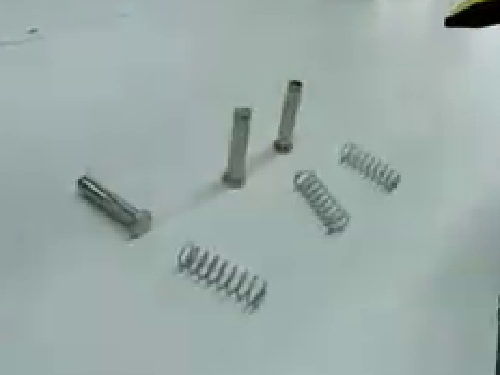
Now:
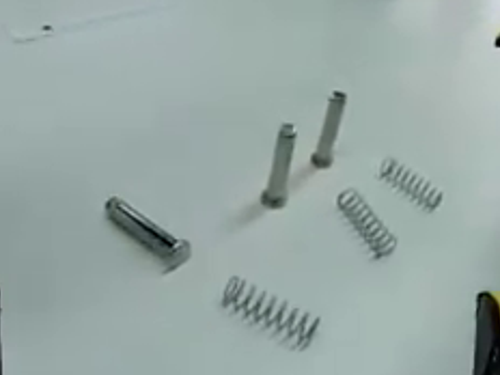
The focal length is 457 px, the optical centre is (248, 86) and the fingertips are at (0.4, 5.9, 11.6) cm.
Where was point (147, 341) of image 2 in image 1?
[106, 299]
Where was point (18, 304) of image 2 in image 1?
out of view
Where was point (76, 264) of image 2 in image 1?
[46, 234]
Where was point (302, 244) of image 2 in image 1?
[258, 219]
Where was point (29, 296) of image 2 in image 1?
[3, 263]
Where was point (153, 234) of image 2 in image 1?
[118, 206]
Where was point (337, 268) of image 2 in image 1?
[290, 241]
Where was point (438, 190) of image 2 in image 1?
[396, 173]
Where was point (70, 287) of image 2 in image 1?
[39, 253]
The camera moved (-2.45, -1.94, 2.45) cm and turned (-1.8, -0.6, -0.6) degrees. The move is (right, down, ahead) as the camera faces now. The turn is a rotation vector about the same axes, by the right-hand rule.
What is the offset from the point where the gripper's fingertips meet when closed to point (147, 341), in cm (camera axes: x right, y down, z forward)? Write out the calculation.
In image 1: (106, 299)
Lens distortion: too large to triangulate
Depth by eye ≈ 19.6 cm
Right of the camera ≈ -5.0 cm
Down from the camera ≈ 12.6 cm
From the fingertips = (right, down, depth) - fingertips = (-5.0, 12.6, 19.6) - (0.4, 5.9, 11.6) = (-5.4, 6.7, 8.0) cm
Between the fingers? no
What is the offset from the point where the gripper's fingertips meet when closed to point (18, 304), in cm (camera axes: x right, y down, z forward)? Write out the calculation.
In image 1: out of view, so can't triangulate
Depth by eye ≈ 19.8 cm
Right of the camera ≈ -12.1 cm
Down from the camera ≈ 11.5 cm
From the fingertips = (right, down, depth) - fingertips = (-12.1, 11.5, 19.8) - (0.4, 5.9, 11.6) = (-12.5, 5.6, 8.2) cm
Between the fingers? no
